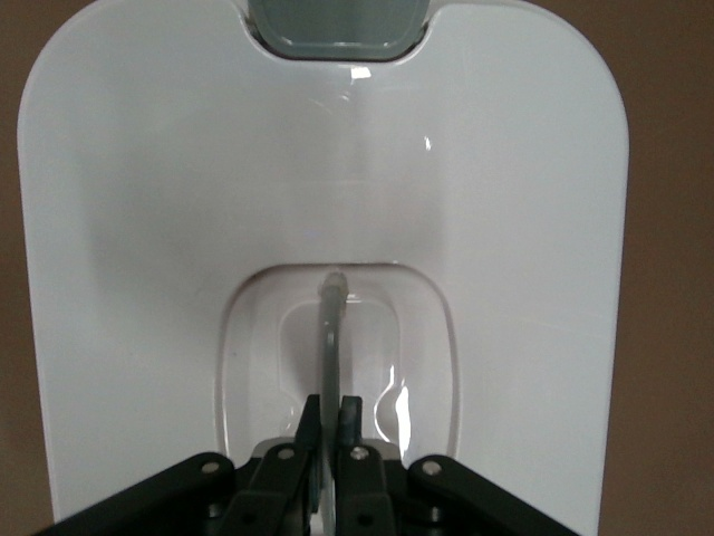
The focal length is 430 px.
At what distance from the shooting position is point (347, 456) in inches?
4.65

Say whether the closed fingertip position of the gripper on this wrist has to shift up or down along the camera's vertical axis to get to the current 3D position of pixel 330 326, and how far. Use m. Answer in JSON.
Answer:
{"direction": "up", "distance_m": 0.042}

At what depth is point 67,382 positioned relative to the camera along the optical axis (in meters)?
0.164

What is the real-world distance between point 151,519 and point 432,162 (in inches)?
5.34

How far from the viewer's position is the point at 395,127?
0.156 m

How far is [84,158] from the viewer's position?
0.154 metres

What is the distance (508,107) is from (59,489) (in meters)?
0.229

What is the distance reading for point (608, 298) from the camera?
0.559ft

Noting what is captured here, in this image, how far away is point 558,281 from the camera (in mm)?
168

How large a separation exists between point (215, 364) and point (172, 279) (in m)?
0.037

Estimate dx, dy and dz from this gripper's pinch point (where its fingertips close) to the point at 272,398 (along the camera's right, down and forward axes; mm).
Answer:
(-25, -12, 8)

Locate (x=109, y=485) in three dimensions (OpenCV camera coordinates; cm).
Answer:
(-10.1, 8.6, 17.3)

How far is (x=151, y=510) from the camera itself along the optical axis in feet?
0.311

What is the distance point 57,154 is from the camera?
153mm

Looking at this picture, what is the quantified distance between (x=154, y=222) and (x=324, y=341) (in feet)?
0.253

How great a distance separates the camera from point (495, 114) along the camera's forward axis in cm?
15.7

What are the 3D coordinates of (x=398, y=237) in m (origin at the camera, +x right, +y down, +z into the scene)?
(0.014, -0.013, 0.164)

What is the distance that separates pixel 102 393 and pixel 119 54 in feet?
0.417

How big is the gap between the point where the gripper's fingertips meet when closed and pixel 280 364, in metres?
0.034

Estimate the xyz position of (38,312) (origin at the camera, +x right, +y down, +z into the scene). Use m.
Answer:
(-0.121, 0.015, 0.160)

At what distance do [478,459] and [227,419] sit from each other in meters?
0.104

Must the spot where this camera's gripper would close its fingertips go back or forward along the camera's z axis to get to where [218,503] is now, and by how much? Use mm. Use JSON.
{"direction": "back", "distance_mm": 57}
